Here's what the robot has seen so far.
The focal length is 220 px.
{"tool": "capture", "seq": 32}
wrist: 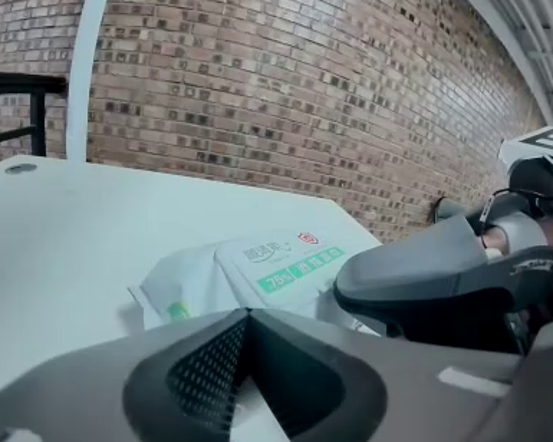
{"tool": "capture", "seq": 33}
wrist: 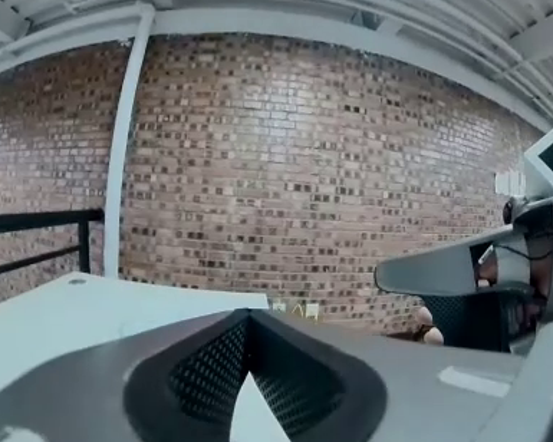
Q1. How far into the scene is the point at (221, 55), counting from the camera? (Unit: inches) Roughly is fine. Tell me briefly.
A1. Depth: 51 in.

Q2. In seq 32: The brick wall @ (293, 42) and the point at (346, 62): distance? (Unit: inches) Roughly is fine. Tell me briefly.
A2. Estimated: 13 in.

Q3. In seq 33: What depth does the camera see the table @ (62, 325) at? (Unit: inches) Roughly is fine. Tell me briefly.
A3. Around 15 in.

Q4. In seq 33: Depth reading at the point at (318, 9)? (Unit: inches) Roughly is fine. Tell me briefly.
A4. Depth: 52 in.

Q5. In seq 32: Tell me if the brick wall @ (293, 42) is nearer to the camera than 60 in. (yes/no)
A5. yes

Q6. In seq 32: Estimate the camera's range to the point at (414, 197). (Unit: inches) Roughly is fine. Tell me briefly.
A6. The depth is 63 in.

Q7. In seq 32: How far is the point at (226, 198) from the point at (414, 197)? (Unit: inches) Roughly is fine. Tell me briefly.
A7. I'd say 66 in.

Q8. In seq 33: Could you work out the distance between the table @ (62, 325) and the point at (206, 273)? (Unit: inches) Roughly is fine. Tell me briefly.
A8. Around 41 in, point to point.

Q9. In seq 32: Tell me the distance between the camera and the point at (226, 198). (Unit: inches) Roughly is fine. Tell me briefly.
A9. It's 16 in away.

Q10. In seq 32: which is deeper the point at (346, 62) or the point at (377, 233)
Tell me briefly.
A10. The farther one is the point at (377, 233).

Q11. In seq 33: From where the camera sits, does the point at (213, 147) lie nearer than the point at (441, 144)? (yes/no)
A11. yes

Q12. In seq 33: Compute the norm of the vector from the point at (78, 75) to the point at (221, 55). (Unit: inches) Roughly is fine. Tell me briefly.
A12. About 49 in.

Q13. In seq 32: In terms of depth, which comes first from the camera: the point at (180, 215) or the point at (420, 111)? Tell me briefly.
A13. The point at (180, 215).

